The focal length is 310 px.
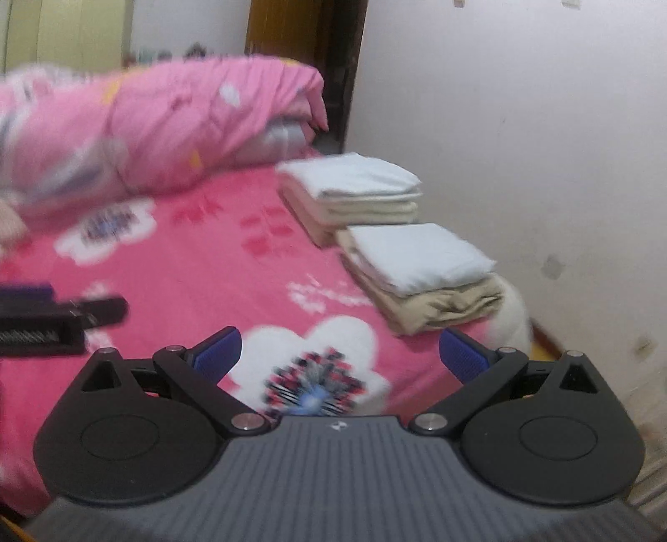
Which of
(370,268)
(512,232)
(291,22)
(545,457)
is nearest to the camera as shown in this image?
(545,457)

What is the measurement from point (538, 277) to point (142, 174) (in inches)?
55.54

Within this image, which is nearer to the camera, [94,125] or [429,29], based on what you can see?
[94,125]

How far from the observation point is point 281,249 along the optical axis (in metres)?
0.562

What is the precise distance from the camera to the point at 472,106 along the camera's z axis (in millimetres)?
1212

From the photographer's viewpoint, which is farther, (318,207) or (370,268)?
(318,207)

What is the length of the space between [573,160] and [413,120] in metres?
0.925

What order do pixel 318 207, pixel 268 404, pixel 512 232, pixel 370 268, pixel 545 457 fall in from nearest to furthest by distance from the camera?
1. pixel 545 457
2. pixel 268 404
3. pixel 370 268
4. pixel 318 207
5. pixel 512 232

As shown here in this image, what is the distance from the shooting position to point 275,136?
0.858 m

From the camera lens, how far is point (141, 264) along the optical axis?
1.535 ft

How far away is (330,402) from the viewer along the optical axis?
0.339 meters

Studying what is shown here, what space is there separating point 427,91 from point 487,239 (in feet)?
2.727

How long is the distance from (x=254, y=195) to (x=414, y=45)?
136.3 centimetres

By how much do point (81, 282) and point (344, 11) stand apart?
251.5 centimetres

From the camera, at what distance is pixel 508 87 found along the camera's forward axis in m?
1.019

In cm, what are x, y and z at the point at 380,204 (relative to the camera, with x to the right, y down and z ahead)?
(7.2, -10.5, 57.7)

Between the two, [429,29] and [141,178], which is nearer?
[141,178]

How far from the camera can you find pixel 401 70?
1.536 metres

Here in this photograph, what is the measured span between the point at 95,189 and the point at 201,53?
6.873 feet

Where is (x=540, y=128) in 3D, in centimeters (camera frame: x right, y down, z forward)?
(77.3, -51.5, 95.8)

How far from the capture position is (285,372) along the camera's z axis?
0.348m

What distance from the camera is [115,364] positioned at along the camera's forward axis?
70mm

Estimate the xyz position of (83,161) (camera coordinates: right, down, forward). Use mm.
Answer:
(-560, -215, 473)
